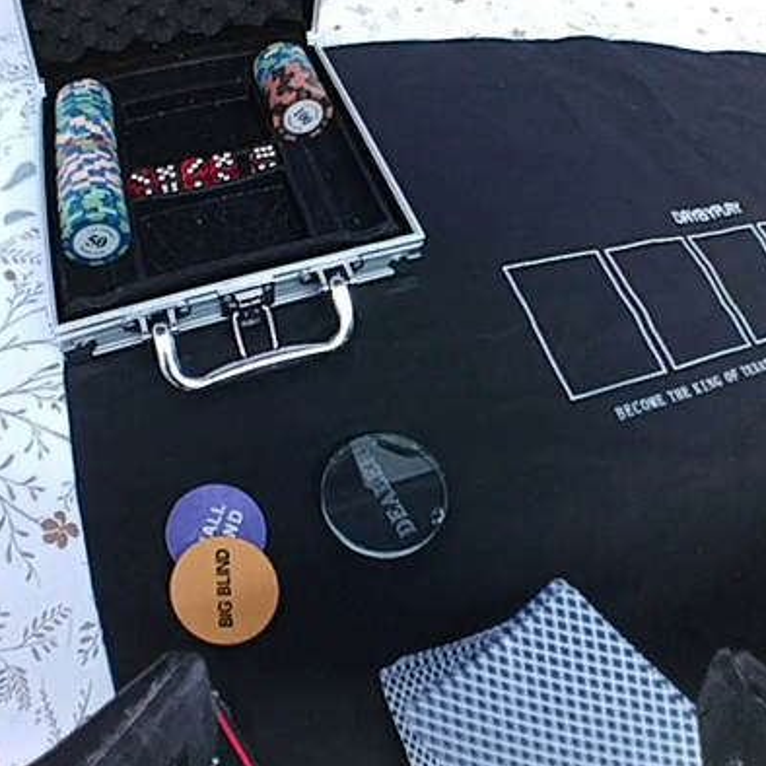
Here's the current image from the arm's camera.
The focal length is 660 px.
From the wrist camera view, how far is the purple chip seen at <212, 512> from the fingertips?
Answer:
0.223 m
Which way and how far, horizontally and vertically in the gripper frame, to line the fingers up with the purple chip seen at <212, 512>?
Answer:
left: 0.113 m and down: 0.100 m
